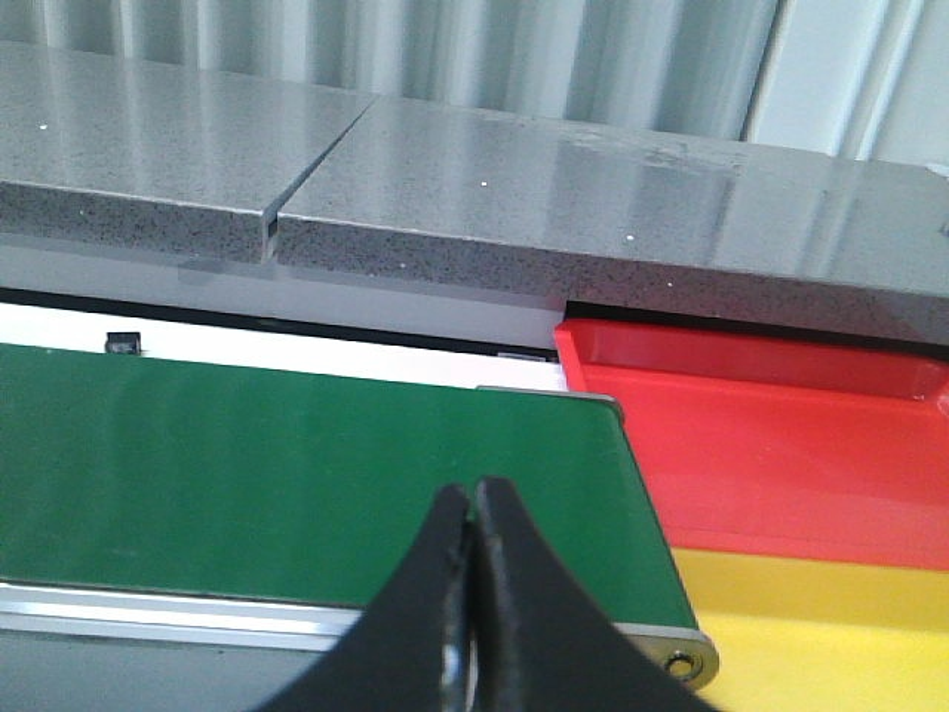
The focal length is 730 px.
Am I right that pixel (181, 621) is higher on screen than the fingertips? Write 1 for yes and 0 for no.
0

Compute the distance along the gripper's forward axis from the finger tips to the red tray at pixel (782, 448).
~34.0 centimetres

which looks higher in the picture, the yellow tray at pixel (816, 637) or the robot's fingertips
the robot's fingertips

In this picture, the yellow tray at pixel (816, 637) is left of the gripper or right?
right

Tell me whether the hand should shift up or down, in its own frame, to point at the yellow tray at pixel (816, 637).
down

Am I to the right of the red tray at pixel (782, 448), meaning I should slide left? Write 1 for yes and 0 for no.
0

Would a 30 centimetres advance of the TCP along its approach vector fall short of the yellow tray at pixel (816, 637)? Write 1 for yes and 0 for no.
0

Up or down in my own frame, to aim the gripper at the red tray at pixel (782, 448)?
down

